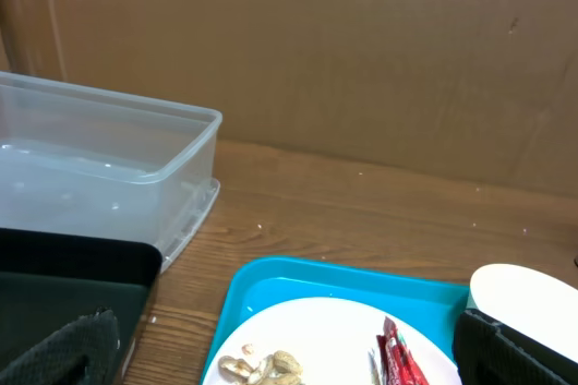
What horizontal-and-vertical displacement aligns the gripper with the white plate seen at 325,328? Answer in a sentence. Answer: Relative to where the gripper currently aims, the white plate seen at 325,328 lies 3.2 cm right and 15.1 cm down.
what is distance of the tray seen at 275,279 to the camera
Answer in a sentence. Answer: In this image, the depth of the tray seen at 275,279 is roughly 33.8 cm.
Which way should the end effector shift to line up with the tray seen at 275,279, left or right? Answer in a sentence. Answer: In this image, the tray seen at 275,279 sits on the gripper's left.
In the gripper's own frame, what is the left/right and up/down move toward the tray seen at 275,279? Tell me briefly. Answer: Shift 1.0 cm left and 14.7 cm down.
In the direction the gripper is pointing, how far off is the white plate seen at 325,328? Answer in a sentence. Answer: Projected onto the approach axis, the distance from the fingertips to the white plate seen at 325,328 comes to 14.1 cm.
